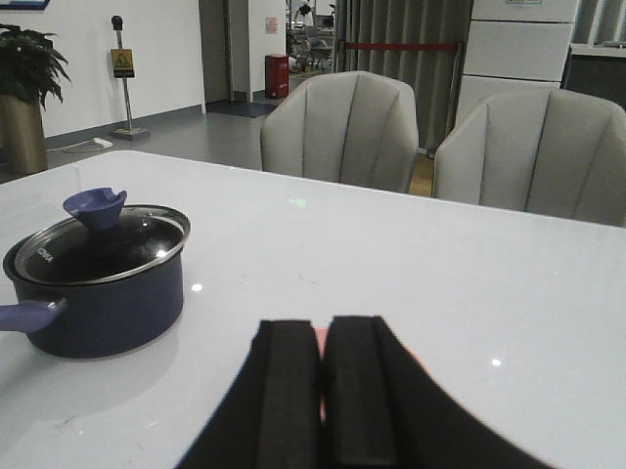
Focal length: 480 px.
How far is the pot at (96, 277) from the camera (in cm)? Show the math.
Real size ≈ 17.0 cm
Edges: (86, 357), (102, 187)
Size in the image = √((102 - 86)² + (357 - 187)²) = 171 px
Distance from the camera = focal length × real size / size in the image = 480 × 17.0 / 171 = 47.7 cm
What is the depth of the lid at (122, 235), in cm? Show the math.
Real size ≈ 17.4 cm
Edges: (21, 275), (179, 213)
Size in the image = √((179 - 21)² + (275 - 213)²) = 170 px
Distance from the camera = focal length × real size / size in the image = 480 × 17.4 / 170 = 49.1 cm
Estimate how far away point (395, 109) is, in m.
1.36
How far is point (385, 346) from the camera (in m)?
0.10
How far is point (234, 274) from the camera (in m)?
0.63
